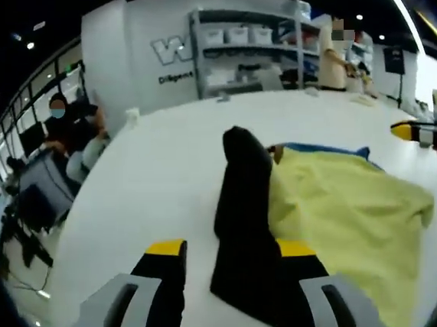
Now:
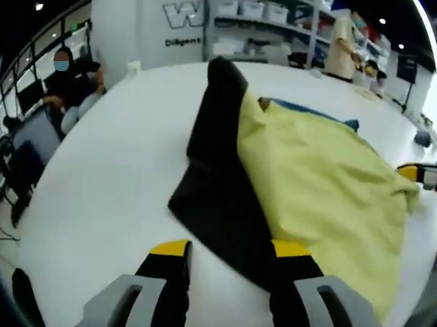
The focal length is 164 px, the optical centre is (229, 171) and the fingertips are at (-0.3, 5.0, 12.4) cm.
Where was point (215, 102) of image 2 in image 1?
[238, 177]
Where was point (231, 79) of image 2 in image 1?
[252, 150]
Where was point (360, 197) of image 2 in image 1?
[382, 236]
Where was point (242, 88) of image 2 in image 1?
[266, 161]
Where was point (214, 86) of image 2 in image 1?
[235, 161]
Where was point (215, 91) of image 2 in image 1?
[236, 165]
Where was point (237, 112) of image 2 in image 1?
[266, 188]
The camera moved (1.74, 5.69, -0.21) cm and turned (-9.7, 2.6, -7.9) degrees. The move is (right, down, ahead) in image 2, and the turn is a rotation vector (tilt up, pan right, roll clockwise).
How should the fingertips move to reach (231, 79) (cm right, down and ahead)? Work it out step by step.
In image 1: (252, 150)
Lens distortion: too large to triangulate
Estimated depth ≈ 14.5 cm
Right of the camera ≈ 0.2 cm
Down from the camera ≈ -9.2 cm
Offset = (right, down, depth) − fingertips = (0.2, -9.2, 14.5) − (-0.3, 5.0, 12.4) = (0.5, -14.2, 2.1) cm
Between the fingers? no
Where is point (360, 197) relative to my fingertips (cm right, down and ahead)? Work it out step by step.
In image 1: (382, 236)
Lens distortion: too large to triangulate
Estimated depth ≈ 16.1 cm
Right of the camera ≈ 17.3 cm
Down from the camera ≈ 3.5 cm
Offset = (right, down, depth) − fingertips = (17.3, 3.5, 16.1) − (-0.3, 5.0, 12.4) = (17.6, -1.5, 3.7) cm
Between the fingers? no
